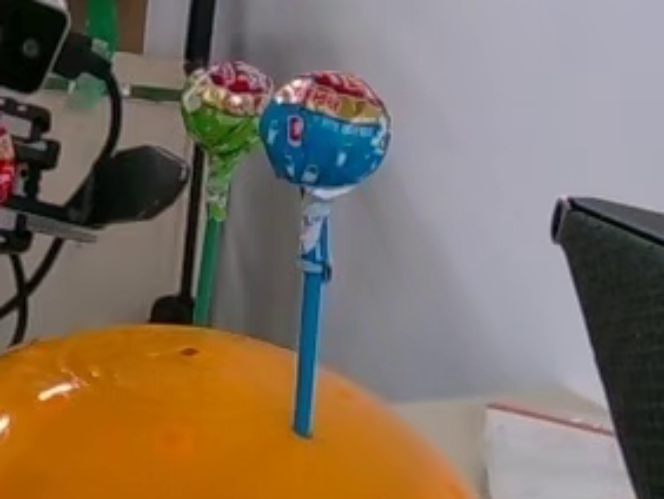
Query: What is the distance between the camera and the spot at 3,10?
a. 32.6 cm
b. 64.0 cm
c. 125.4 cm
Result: a
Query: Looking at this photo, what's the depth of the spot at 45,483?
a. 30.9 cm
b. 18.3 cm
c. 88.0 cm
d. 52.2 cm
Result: b
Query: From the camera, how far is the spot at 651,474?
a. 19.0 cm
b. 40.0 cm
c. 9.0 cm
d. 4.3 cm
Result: c
